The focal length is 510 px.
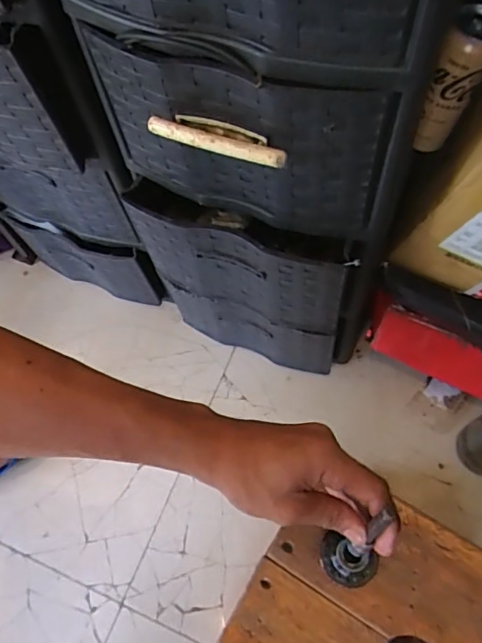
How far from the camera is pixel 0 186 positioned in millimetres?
853

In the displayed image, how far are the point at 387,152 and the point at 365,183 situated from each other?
0.040 m

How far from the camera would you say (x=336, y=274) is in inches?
22.78

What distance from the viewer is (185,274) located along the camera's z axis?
0.744 m

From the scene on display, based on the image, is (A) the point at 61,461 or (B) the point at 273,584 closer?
(B) the point at 273,584

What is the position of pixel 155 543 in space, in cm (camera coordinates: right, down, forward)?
(-13.8, 36.2, 84.6)

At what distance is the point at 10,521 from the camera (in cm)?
88.7

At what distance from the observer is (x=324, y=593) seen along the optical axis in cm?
43.2

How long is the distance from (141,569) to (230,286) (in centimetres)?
48.3

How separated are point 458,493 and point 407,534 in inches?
17.26

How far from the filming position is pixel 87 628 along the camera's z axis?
2.648ft

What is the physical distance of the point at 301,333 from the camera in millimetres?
758

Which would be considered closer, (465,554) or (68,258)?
(465,554)

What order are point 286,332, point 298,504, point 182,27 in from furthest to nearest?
point 286,332 → point 182,27 → point 298,504

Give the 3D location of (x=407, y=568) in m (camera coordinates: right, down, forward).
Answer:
(0.142, 0.210, 0.436)

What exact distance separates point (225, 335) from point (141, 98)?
1.644 ft

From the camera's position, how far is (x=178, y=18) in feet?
1.327

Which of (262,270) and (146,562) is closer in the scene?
(262,270)

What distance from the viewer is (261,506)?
352mm

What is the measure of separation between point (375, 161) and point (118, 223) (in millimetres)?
459

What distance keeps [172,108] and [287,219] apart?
17.1cm

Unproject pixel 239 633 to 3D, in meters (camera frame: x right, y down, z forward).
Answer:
(-0.001, 0.258, 0.431)

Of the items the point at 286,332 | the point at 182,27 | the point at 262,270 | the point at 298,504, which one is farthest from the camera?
the point at 286,332
